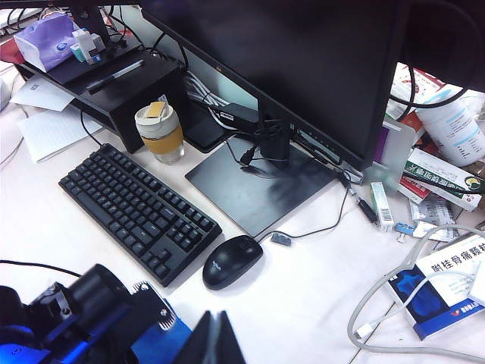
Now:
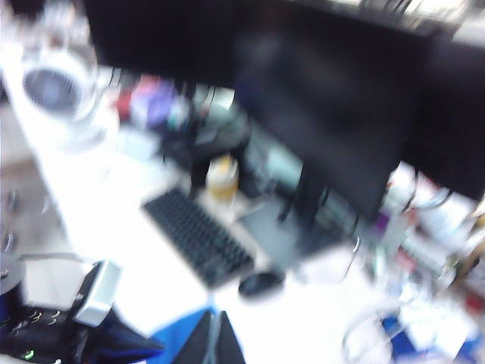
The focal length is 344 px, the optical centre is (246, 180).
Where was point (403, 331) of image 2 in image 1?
[425, 284]
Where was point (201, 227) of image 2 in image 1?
[141, 197]
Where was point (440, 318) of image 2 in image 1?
[472, 255]
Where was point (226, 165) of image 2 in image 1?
[158, 106]
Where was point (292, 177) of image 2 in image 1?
[251, 104]
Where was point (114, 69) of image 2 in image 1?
out of view
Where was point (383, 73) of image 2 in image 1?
out of view
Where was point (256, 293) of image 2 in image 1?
[227, 277]
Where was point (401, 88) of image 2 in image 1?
out of view
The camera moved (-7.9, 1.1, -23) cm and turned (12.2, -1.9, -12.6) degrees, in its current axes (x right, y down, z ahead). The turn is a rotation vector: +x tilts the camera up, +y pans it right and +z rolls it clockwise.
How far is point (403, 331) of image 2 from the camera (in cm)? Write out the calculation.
Match in image 1: (425, 284)
Lens distortion: small
Corrected for the turn = (425, 284) rotated by (-12.2, 1.9, 12.6) degrees = (421, 418)
Disparity in y = 418 - 331 = 87 px
Pixels from centre = 418 - 180 = 238 px
Depth = (focal length * move down - pixels from centre * move ahead) / disparity = (344 * 1.1 - 238 * (-23)) / 87 = (378.4 - (-5474)) / 87 = 5852.4 / 87 = 67.3 cm
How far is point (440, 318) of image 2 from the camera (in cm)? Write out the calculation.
Match in image 1: (472, 255)
Lens distortion: small
Corrected for the turn = (472, 255) rotated by (-12.2, 1.9, 12.6) degrees = (477, 396)
Disparity in y = 396 - 318 = 78 px
Pixels from centre = 396 - 180 = 216 px
Depth = (focal length * move down - pixels from centre * move ahead) / disparity = (344 * 1.1 - 216 * (-23)) / 78 = (378.4 - (-4968)) / 78 = 5346.4 / 78 = 68.5 cm
